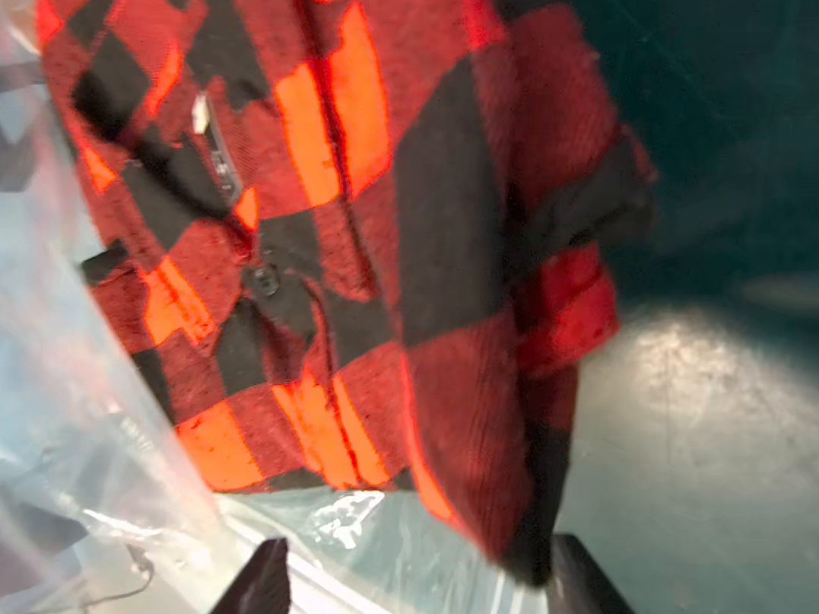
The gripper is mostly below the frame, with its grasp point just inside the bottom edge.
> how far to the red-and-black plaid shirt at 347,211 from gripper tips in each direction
left 2 cm, up 4 cm, forward 8 cm
